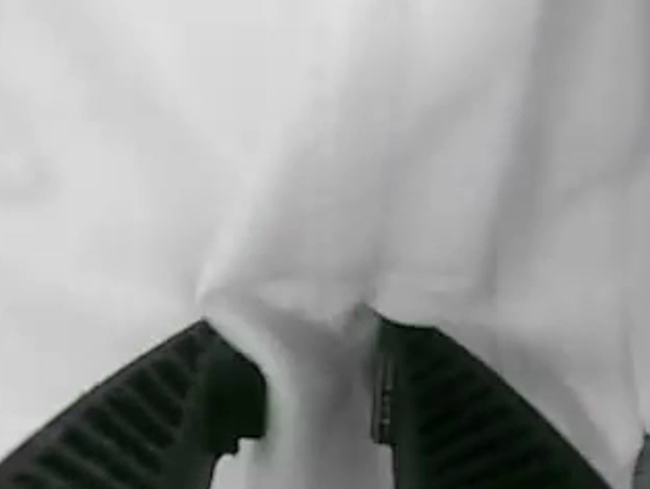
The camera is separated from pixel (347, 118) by 0.109 meters.
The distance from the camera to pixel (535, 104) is 0.107 meters.
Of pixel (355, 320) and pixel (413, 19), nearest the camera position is pixel (413, 19).
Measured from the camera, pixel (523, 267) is 0.119 meters away.
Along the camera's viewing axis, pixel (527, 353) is 0.124 meters out.
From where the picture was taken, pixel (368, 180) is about 0.112 meters away.
